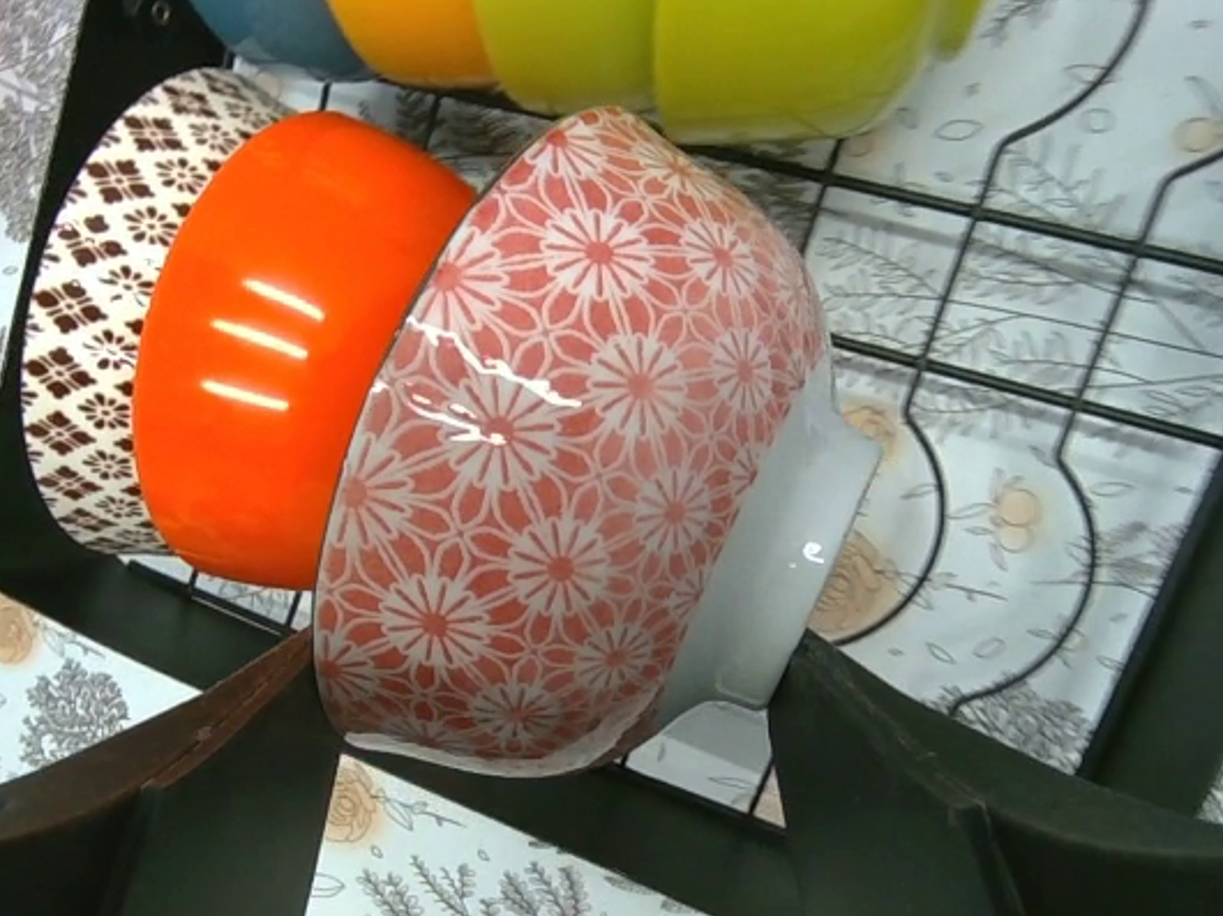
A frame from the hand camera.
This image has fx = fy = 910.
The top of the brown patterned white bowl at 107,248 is 122 mm above the table.
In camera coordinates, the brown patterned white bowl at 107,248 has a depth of 164 mm.
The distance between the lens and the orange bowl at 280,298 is 165 mm.
